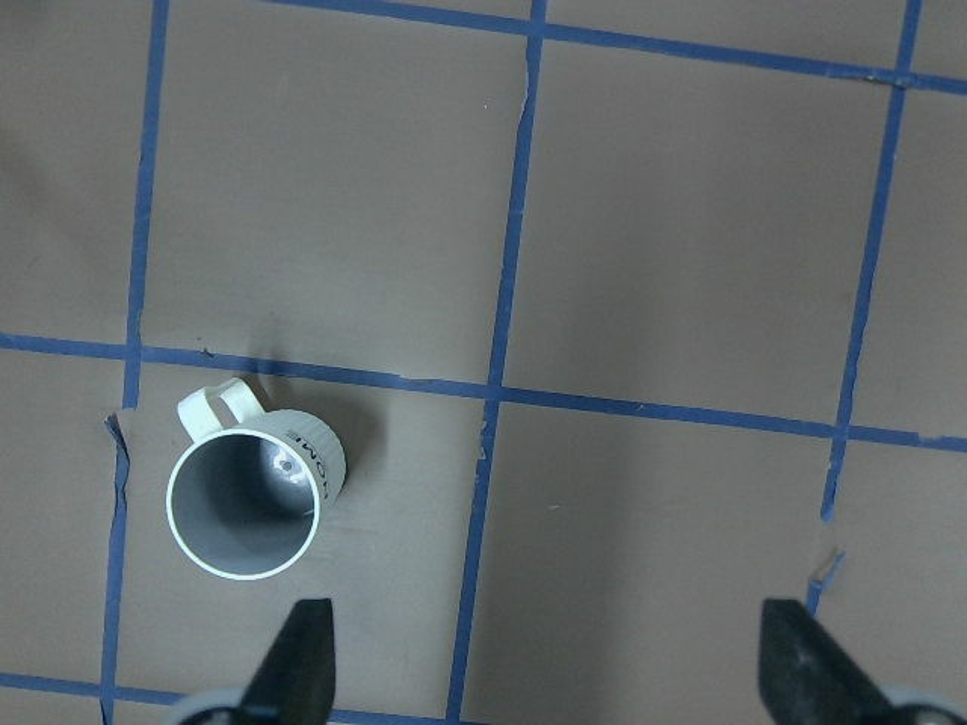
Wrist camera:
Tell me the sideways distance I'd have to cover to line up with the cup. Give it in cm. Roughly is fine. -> left by 17
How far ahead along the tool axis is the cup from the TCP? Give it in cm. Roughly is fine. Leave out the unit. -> 30
